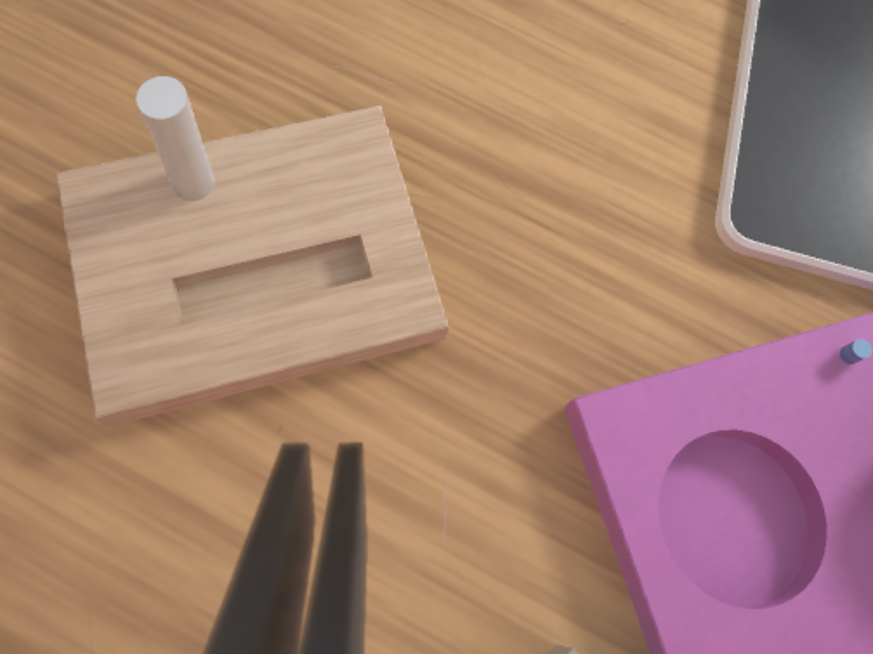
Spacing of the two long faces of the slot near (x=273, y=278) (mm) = 13 millimeters
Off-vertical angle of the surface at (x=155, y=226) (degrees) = 90°
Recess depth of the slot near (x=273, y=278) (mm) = 7 millimeters
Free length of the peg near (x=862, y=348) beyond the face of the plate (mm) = 7 millimeters
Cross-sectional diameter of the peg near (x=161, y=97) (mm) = 12 millimeters
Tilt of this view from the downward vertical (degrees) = 17°
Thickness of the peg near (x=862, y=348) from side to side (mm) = 5 millimeters
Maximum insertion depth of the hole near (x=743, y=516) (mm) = 10 millimeters
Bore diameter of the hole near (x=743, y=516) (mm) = 45 millimeters
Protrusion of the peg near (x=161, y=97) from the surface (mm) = 46 millimeters
